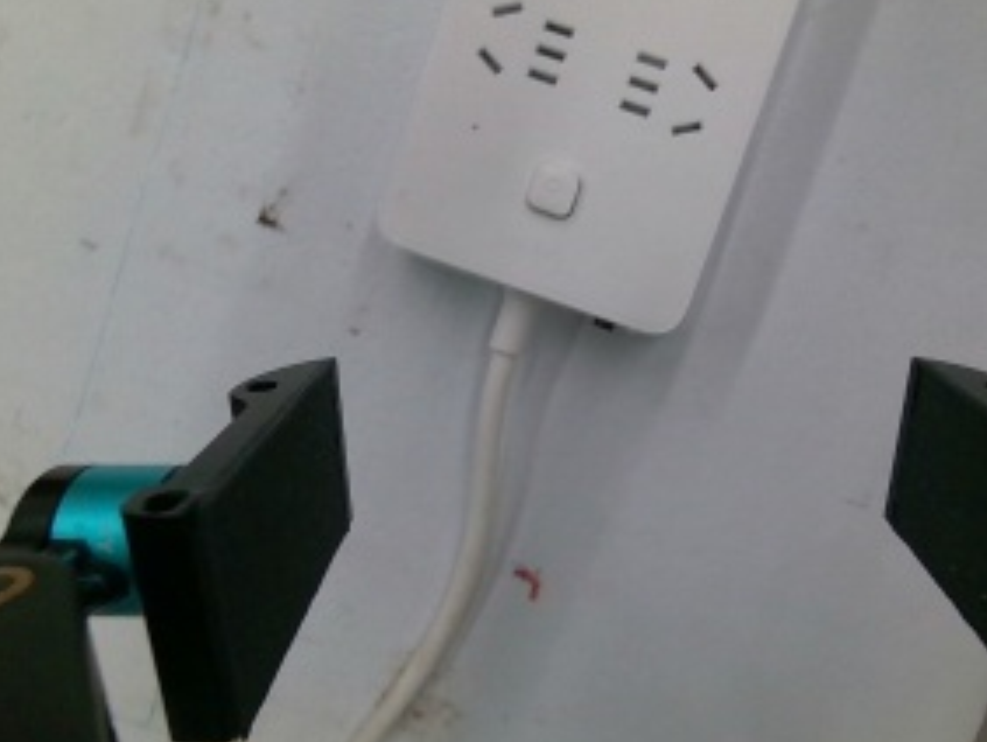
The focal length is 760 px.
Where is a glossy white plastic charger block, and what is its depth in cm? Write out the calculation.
Position in the image: (596, 75)
Opposite edges: (434, 52), (741, 160)
Apparent span = √((741 - 434)² + (160 - 52)²) = 325 px
True span ≈ 8.4 cm
Depth = focal length · true span / apparent span = 760 · 8.4 / 325 = 19.6 cm
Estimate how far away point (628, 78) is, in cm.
19.6
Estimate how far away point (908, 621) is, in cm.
23.1
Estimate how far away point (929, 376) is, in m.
0.105
